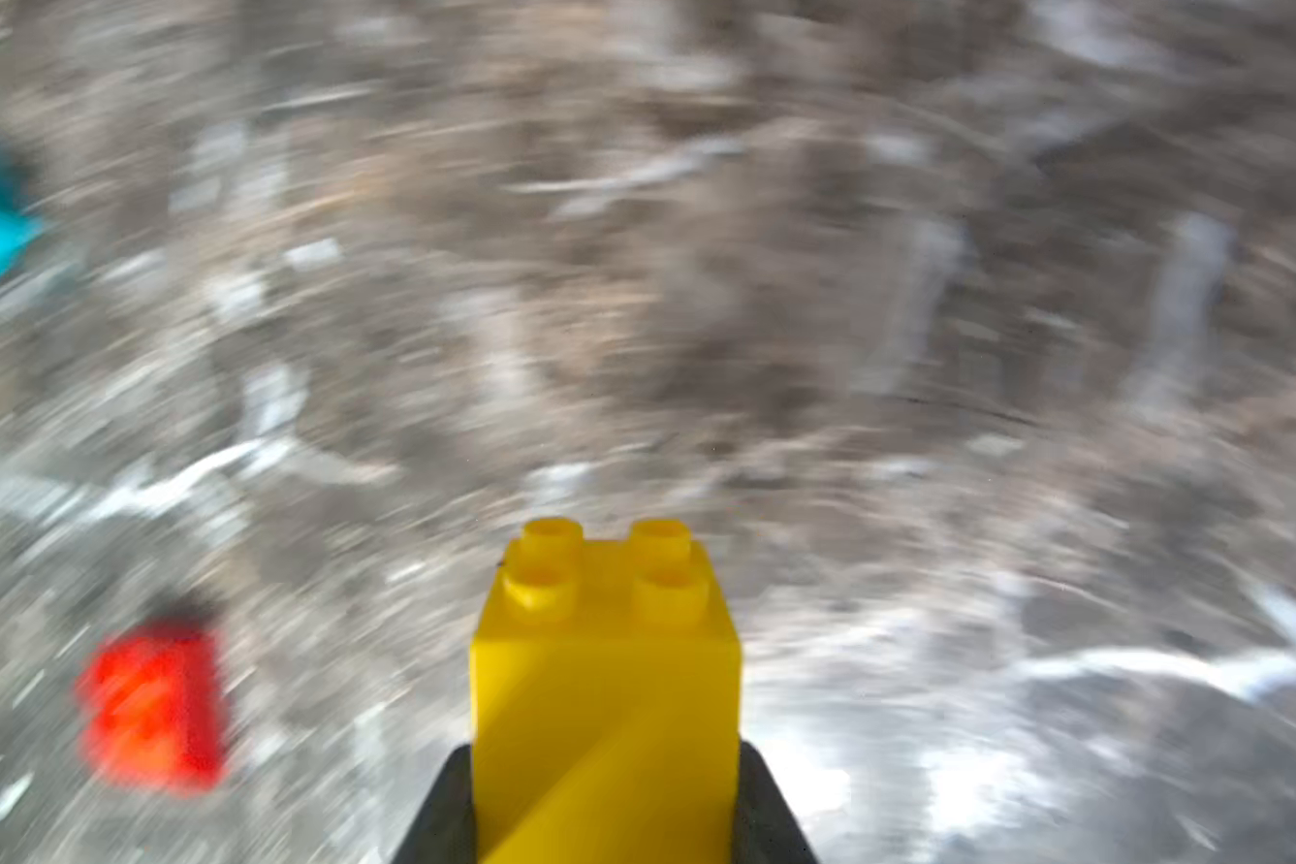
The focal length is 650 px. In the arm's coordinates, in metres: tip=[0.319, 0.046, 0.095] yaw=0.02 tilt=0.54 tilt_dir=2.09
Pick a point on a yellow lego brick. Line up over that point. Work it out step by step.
Yellow lego brick: pixel (605, 641)
Going straight down, the gripper lands at: (596, 777)
Error right in the image ≈ 0.006 m
Error up in the image ≈ 0.024 m
Image right, in the arm's axes = (cos(yaw), sin(yaw)) = (cos(0.02), sin(0.02)) = (1.000, 0.020)
Image up, in the arm's axes = (-sin(yaw), cos(yaw)) = (-0.020, 1.000)
Move = error right × image right + error up × image up = 0.006 × (1.000, 0.020) + 0.024 × (-0.020, 1.000) = (0.006, 0.024) m
Target = tip + move = (0.319, 0.046) + (0.006, 0.024) = (0.325, 0.070) m
Distance to move = √(0.006² + 0.024²) = 0.025 m
Lined up to begin with (within 0.02 m)? 0.025 ≥ 0.02, so no
